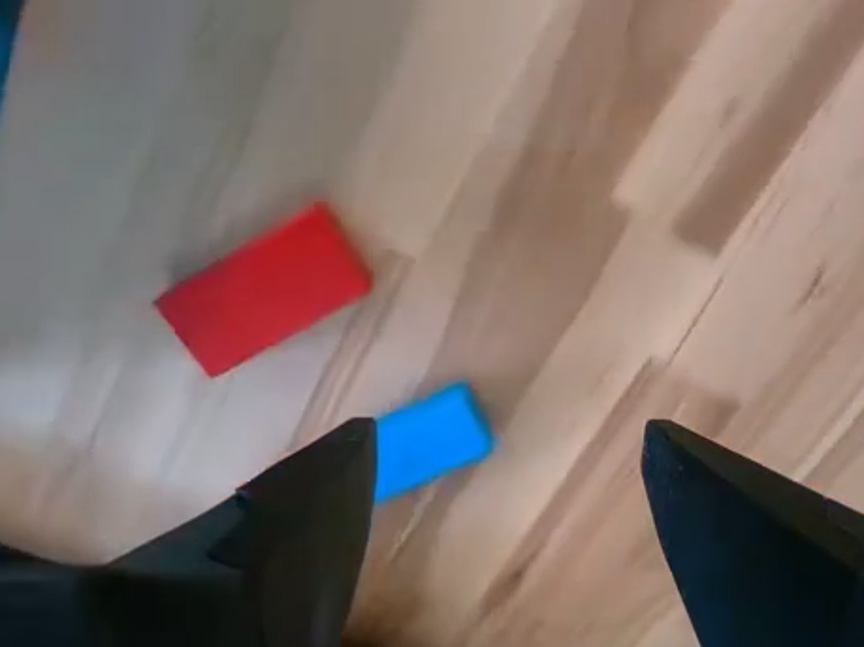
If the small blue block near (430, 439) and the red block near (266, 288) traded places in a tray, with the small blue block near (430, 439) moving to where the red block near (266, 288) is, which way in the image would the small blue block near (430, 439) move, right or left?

Left.

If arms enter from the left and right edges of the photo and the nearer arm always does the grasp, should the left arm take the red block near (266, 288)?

Yes.

